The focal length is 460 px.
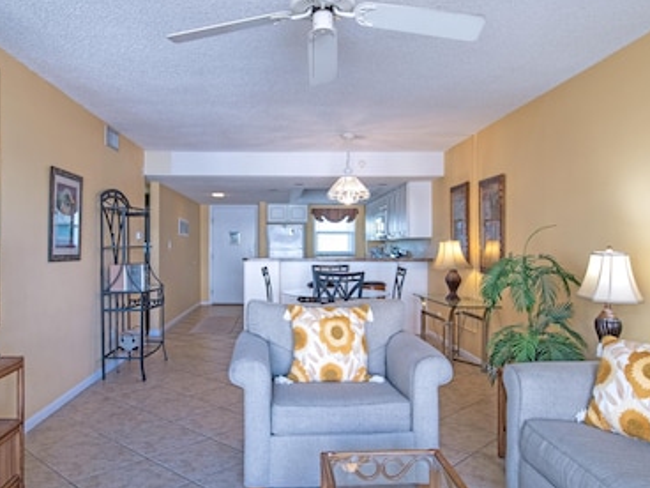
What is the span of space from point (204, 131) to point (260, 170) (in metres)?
1.05

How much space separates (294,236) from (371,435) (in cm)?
706

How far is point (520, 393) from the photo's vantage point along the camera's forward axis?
6.38ft

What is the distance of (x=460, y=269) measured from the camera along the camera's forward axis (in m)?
5.04

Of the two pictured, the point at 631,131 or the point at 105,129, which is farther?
the point at 105,129

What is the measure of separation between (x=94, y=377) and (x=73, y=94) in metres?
2.29

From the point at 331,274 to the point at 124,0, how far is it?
316 cm

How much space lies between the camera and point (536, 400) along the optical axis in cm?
194

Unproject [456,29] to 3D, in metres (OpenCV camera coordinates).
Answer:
(0.47, -0.78, 1.76)

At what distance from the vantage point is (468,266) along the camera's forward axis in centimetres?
481

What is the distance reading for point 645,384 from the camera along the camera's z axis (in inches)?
70.0

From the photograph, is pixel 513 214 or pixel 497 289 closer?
pixel 497 289

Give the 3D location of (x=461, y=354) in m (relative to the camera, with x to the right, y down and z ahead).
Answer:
(1.40, 1.16, 4.93)

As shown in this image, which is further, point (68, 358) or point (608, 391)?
point (68, 358)

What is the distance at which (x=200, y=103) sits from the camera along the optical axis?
3.55m

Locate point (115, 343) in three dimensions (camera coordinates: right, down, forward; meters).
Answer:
(-2.00, 0.95, 4.21)

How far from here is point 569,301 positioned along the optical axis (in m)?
3.04

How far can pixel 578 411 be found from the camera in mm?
1930

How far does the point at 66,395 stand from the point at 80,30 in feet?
8.18

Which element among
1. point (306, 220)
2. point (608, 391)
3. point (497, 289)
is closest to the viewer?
point (608, 391)

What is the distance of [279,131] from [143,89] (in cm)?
153

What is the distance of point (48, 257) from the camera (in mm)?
3009

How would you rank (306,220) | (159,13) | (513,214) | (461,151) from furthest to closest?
(306,220) → (461,151) → (513,214) → (159,13)
